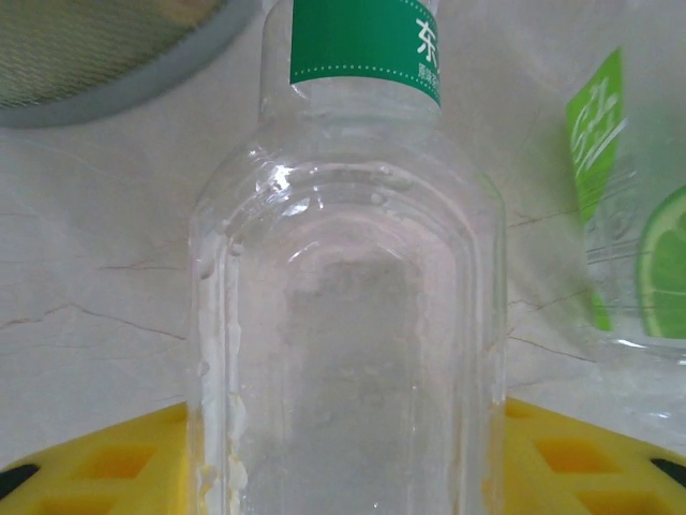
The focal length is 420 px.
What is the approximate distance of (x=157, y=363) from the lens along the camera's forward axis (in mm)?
146

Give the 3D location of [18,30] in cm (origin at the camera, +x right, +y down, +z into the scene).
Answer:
(-8.5, -6.1, 11.1)

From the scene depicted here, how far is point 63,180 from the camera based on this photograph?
0.16 m

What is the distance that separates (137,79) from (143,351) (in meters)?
0.10

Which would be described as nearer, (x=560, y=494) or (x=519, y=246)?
(x=560, y=494)

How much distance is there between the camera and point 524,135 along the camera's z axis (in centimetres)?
14.5

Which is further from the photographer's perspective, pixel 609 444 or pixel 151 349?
pixel 151 349

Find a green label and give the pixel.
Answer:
[359,41]

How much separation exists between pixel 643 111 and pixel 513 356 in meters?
0.08

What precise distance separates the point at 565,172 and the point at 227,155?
0.12 m

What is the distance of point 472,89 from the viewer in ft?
0.49

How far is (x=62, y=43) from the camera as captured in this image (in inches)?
4.72

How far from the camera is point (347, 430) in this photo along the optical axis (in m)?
0.13

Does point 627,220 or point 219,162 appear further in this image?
point 219,162

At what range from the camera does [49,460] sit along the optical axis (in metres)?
0.06

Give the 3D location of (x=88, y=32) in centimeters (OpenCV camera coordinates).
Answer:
(-7.2, -6.5, 12.0)

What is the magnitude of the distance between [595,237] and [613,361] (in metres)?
0.04

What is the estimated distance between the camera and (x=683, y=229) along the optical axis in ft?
0.30
